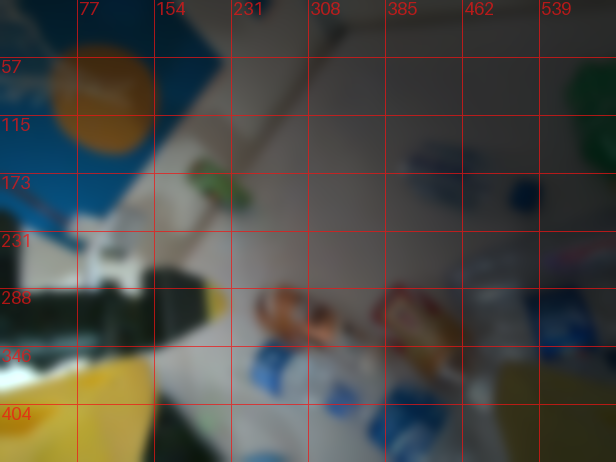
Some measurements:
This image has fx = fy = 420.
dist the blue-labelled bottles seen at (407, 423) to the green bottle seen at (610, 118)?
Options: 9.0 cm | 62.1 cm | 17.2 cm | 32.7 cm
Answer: 32.7 cm
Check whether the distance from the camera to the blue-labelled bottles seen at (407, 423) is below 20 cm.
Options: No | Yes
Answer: No
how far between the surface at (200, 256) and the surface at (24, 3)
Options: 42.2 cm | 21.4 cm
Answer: 42.2 cm
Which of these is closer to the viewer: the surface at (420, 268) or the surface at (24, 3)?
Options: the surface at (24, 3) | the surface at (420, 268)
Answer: the surface at (420, 268)
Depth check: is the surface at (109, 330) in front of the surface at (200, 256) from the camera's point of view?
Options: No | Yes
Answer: Yes
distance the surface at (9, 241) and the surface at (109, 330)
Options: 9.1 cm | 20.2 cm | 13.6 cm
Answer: 9.1 cm
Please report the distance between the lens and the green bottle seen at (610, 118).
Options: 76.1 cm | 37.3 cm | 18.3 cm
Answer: 37.3 cm
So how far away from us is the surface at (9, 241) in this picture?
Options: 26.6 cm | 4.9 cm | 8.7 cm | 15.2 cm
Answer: 26.6 cm
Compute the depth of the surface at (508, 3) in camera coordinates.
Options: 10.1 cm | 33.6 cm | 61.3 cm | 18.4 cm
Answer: 61.3 cm
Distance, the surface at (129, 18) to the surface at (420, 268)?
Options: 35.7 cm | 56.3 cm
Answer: 56.3 cm
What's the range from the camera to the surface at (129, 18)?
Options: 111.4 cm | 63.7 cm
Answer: 63.7 cm
